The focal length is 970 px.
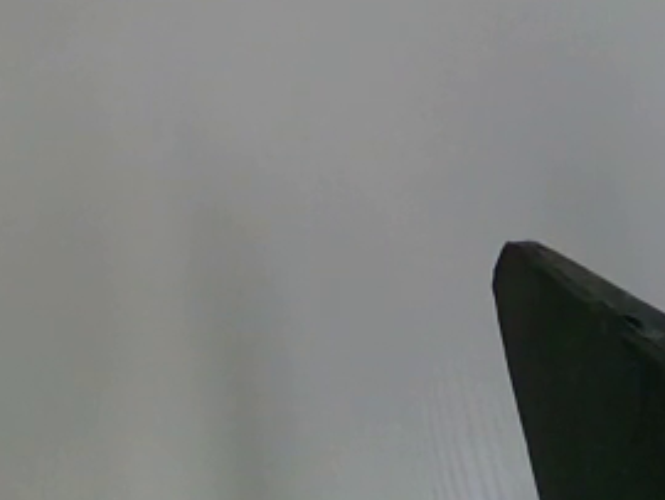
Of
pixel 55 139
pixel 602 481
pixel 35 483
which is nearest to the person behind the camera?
pixel 602 481

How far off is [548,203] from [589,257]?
0.088 feet

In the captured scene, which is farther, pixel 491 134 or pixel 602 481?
pixel 491 134

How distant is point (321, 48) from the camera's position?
0.417 meters

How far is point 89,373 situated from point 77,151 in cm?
9.3

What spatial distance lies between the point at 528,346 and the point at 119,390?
261 millimetres

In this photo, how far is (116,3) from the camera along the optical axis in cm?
41.7

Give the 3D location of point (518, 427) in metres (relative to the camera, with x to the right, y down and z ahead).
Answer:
(0.069, 0.065, 0.382)

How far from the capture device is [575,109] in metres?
0.416

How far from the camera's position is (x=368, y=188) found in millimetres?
402

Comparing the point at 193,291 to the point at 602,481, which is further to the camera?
the point at 193,291

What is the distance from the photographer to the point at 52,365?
377 millimetres

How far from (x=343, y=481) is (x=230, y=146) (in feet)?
0.459

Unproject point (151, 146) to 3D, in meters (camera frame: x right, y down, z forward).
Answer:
(-0.077, -0.044, 0.401)

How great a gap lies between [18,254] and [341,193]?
134 millimetres

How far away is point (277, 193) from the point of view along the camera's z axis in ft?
1.309

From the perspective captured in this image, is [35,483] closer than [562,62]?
Yes

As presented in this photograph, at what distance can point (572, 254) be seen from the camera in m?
0.400

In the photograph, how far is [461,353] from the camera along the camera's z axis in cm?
38.8

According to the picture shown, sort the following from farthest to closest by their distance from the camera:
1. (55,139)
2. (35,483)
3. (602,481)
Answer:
(55,139) > (35,483) > (602,481)

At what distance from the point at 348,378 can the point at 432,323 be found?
39mm

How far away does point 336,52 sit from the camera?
41.7 centimetres

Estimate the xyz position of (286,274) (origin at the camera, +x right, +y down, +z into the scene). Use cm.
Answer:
(-1.9, 0.9, 39.1)
